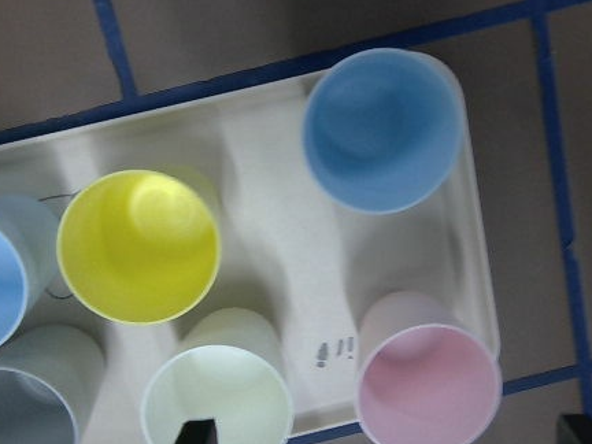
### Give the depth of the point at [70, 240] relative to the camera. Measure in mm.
314 millimeters.

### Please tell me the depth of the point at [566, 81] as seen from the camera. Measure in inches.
14.7 inches.

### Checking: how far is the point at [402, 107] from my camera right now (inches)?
14.1 inches.

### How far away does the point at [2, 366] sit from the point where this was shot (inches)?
12.6 inches.

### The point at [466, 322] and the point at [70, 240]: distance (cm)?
24.2 centimeters.

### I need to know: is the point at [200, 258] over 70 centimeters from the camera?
No.

